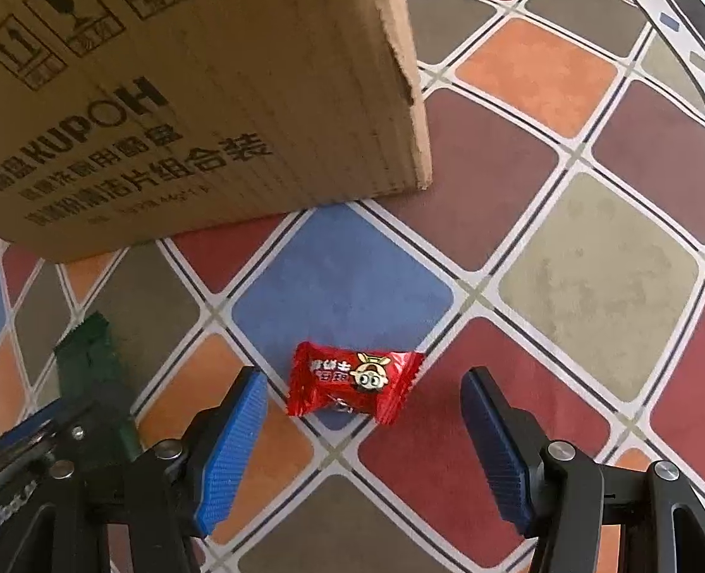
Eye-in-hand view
Of the point at x=599, y=36 and the small red candy at pixel x=355, y=383, the one sitting further away is the point at x=599, y=36.
Checking the point at x=632, y=231 against the point at x=81, y=381, the one with less depth is the point at x=632, y=231.
The depth at the point at x=493, y=221 is 0.139 m.
Looking at the point at x=30, y=272 and the point at x=679, y=142, what sits nearer the lens is the point at x=679, y=142.
The photo places the point at x=160, y=409 at a depth of 0.154 m.
The distance of the small red candy at pixel x=355, y=383 from the point at x=81, y=381 is about 0.140 m.
